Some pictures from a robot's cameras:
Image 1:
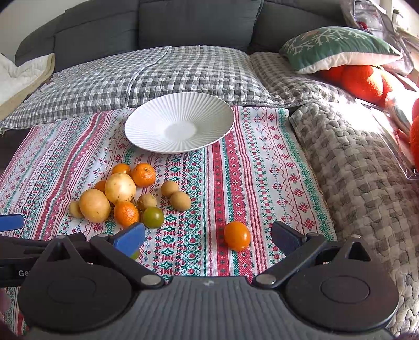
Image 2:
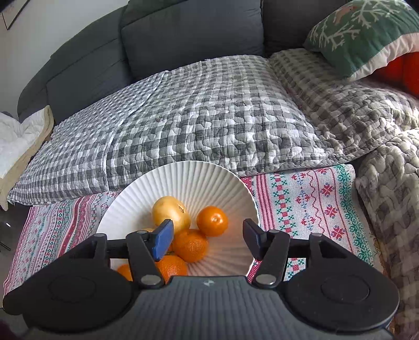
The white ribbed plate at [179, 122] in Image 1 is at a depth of 398 mm.
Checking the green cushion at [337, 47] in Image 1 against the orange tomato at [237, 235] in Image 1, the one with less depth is the orange tomato.
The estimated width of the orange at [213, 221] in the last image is 32 mm.
